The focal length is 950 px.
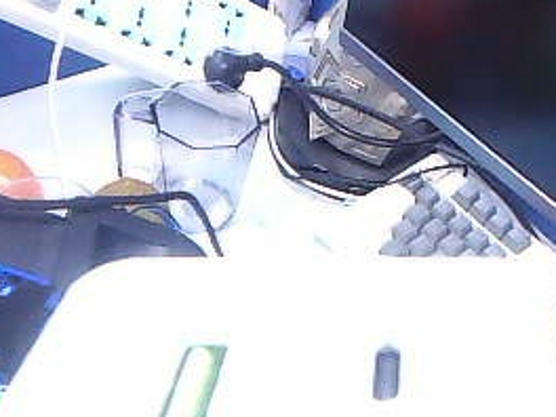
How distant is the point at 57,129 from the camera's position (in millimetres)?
857

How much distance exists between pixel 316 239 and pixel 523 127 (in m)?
0.232

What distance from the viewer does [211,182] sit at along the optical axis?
743mm

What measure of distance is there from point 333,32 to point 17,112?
28.5 centimetres

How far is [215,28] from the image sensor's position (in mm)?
830

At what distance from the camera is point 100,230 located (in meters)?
0.371

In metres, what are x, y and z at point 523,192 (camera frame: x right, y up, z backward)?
(0.160, 0.009, -0.614)

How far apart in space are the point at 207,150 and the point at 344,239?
0.131m

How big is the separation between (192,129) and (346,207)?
14.7 cm

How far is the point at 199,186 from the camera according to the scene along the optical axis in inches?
29.38

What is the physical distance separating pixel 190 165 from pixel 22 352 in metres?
0.383

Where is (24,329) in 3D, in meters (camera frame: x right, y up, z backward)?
(-0.085, -0.040, -0.348)

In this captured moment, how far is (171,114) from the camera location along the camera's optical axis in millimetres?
826

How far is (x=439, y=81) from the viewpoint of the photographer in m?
0.634

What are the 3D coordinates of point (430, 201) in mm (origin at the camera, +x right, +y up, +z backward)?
(124, 5, -777)

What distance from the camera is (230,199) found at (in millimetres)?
771

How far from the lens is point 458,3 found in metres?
0.585

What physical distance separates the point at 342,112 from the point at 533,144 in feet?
0.847
